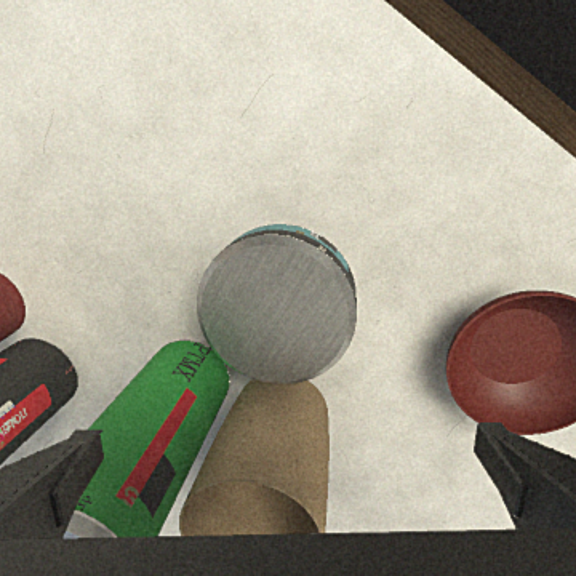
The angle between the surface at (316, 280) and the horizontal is 0°.
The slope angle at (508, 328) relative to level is 0°.
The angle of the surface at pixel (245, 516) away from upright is 1°.
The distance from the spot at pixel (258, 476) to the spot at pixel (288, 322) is 73 mm.
